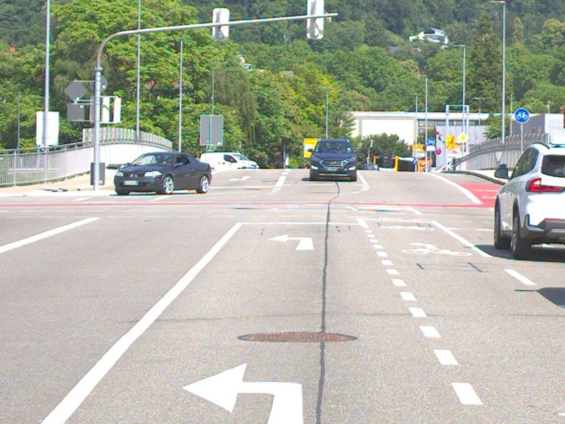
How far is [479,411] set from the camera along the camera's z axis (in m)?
11.8

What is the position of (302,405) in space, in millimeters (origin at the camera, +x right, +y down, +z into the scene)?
(115, 1077, 11881)

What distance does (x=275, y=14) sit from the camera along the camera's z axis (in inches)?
2729

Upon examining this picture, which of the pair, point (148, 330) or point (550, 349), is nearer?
point (550, 349)

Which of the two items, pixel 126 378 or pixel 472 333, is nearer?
pixel 126 378

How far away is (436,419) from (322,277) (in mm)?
11227

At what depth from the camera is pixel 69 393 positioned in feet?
41.0

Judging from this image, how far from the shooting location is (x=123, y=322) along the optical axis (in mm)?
17105

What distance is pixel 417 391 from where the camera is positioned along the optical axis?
12534 mm

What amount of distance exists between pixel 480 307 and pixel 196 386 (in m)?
6.87

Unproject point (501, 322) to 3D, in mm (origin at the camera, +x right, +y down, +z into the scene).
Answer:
(1830, 915, 17583)

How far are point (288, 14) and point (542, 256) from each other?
41.5 m

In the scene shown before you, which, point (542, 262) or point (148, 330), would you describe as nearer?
point (148, 330)

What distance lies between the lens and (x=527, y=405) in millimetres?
12178

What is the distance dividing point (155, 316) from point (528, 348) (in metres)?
3.65

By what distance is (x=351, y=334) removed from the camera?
52.4 ft

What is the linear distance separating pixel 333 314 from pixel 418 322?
31.4 inches

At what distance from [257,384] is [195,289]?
7940mm

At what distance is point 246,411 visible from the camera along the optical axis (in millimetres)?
11550

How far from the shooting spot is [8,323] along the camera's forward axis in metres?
17.1

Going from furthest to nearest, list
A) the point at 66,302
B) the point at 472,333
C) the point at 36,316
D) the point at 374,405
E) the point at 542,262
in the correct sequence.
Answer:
1. the point at 542,262
2. the point at 66,302
3. the point at 36,316
4. the point at 472,333
5. the point at 374,405

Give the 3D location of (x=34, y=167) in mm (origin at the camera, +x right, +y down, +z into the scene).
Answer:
(-8691, -1541, 74391)

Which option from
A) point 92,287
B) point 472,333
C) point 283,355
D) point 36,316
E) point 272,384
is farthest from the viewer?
point 92,287
